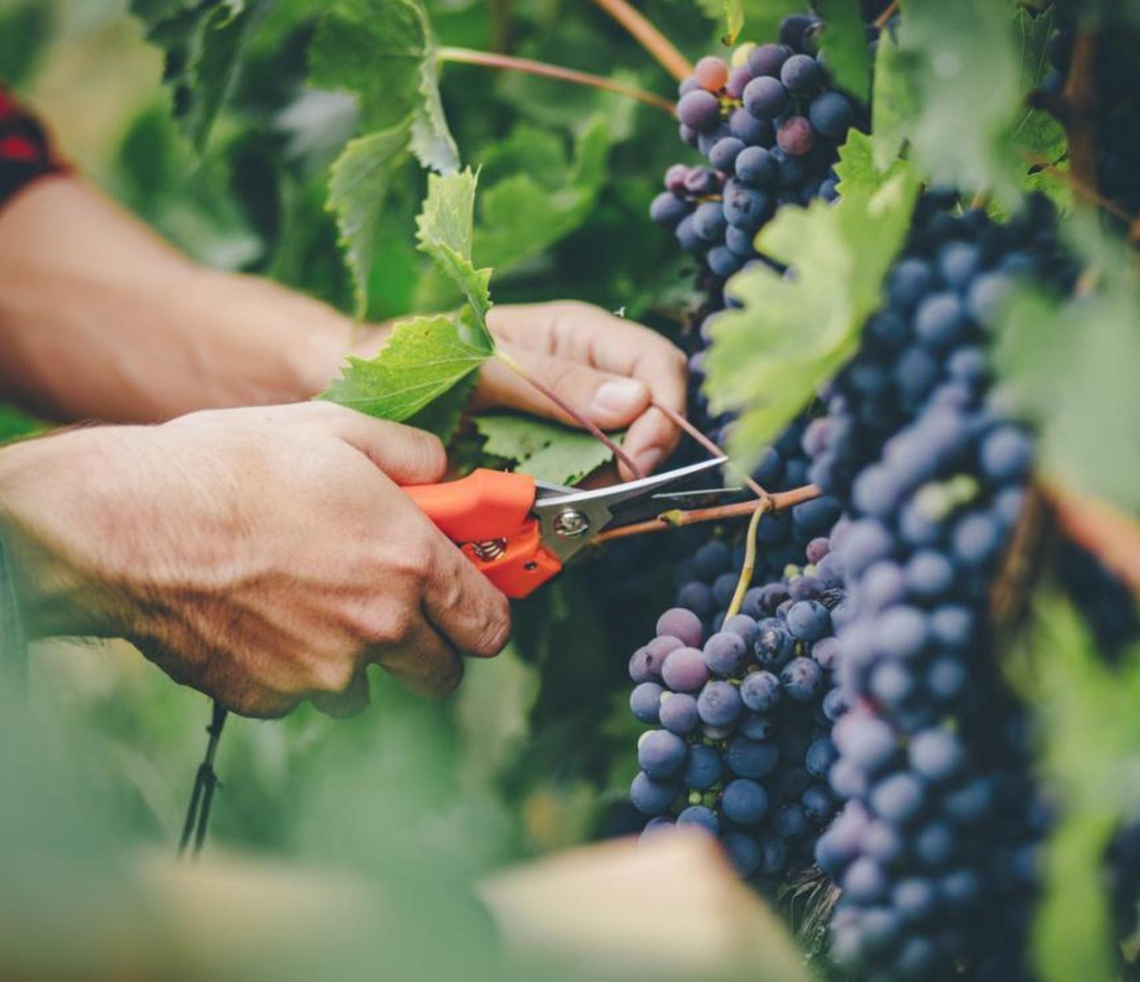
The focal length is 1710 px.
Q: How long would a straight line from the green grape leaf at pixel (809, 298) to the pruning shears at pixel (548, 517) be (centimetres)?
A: 15.7cm
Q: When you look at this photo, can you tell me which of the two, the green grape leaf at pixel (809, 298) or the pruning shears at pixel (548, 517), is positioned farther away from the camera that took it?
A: The pruning shears
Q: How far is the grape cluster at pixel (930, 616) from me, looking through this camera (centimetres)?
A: 39.6cm
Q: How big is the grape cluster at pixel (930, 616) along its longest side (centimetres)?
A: 18.3cm
